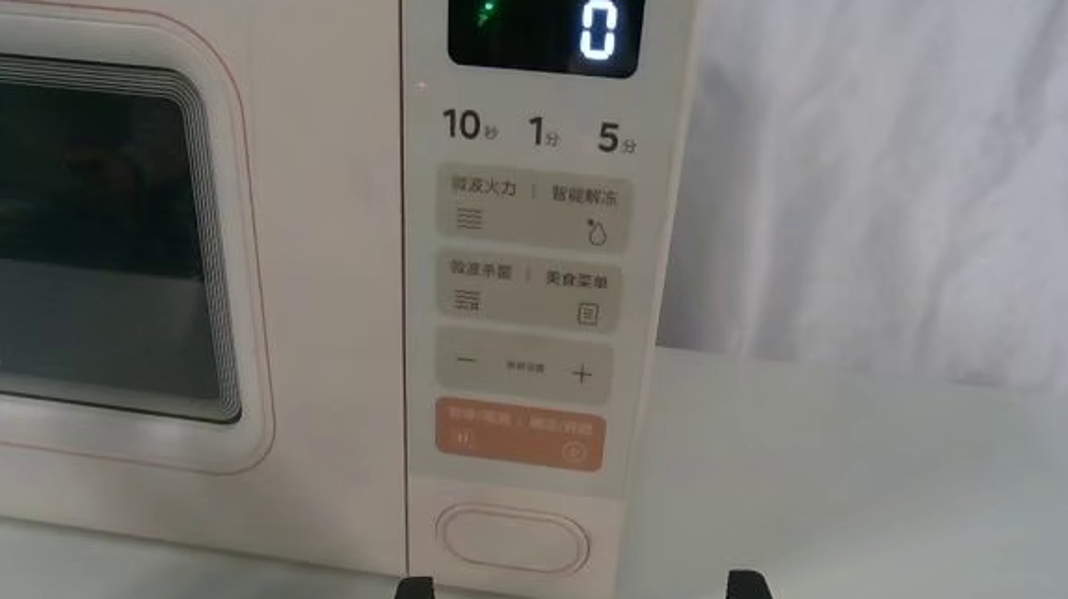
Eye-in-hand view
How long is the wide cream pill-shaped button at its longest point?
5.8cm
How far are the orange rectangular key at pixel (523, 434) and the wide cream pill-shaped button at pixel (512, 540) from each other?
4.8cm
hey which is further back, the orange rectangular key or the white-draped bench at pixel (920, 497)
the white-draped bench
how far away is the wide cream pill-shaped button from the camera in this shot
27.3cm
